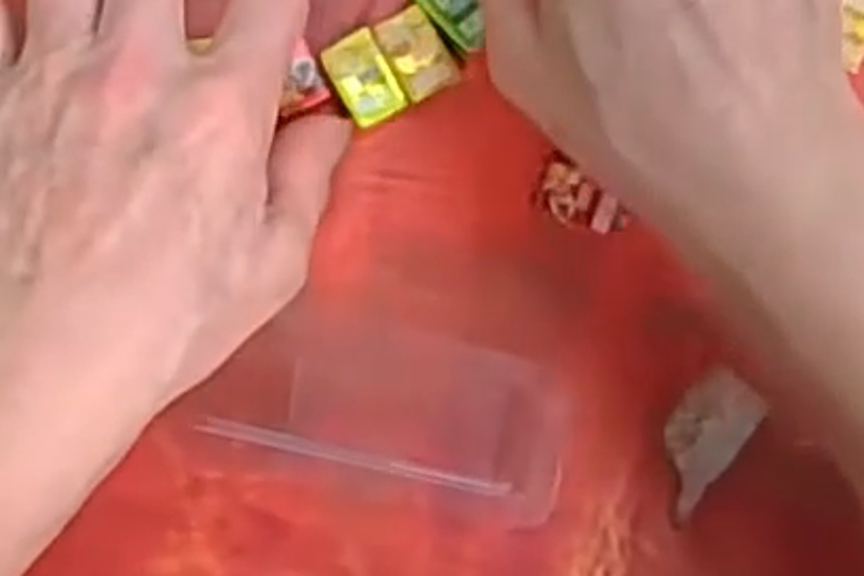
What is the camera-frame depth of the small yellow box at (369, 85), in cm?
36.4
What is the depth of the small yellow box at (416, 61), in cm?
36.7
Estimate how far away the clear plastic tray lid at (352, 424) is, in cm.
36.1
